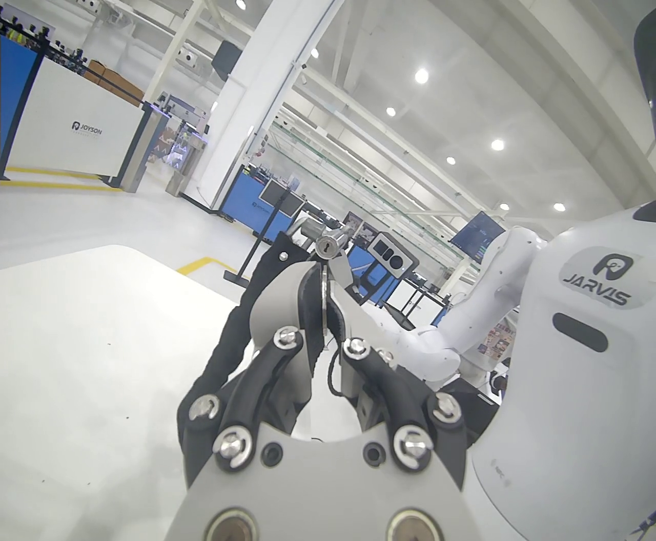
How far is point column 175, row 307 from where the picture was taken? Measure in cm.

54.1 cm

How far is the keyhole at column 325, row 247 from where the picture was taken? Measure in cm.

19.5 cm

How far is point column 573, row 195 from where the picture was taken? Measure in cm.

397.0 cm

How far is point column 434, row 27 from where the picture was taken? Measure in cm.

320.4 cm

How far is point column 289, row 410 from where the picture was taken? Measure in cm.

9.3 cm

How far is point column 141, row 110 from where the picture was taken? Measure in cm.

258.0 cm

